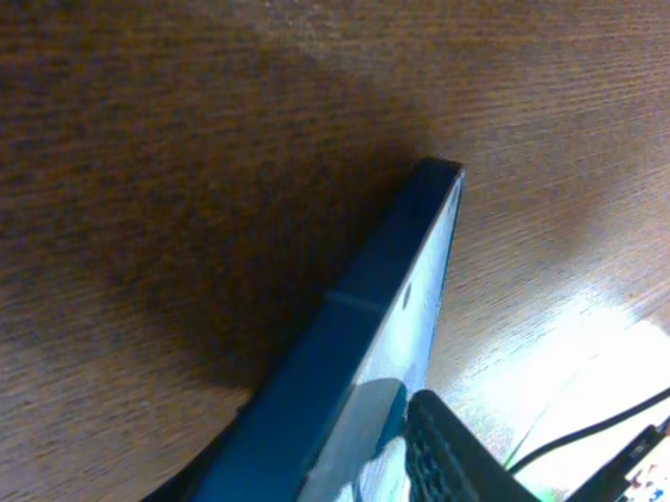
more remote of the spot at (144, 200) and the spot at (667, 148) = spot at (667, 148)
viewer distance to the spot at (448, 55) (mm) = 78
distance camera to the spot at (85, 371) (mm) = 71
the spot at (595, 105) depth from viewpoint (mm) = 111
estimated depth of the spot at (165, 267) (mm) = 70
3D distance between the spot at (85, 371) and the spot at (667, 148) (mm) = 179
